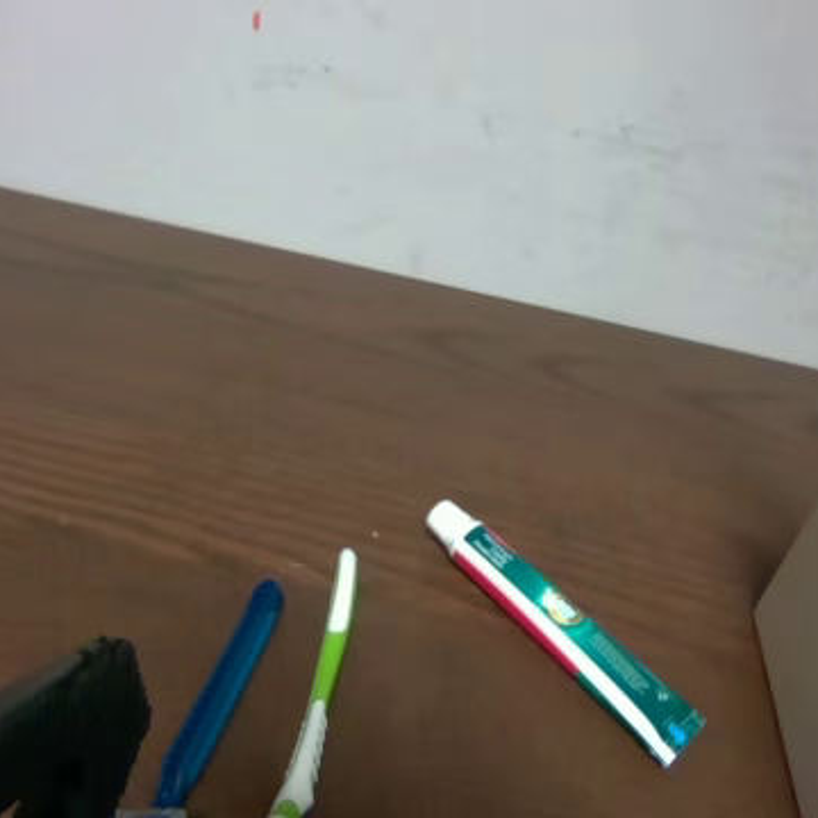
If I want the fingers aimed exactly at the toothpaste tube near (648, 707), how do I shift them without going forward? 67 millimeters to the right / 157 millimeters down.
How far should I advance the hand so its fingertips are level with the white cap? Around 214 millimeters.
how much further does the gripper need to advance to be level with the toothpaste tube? Around 136 millimeters.
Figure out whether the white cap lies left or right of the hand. Left.
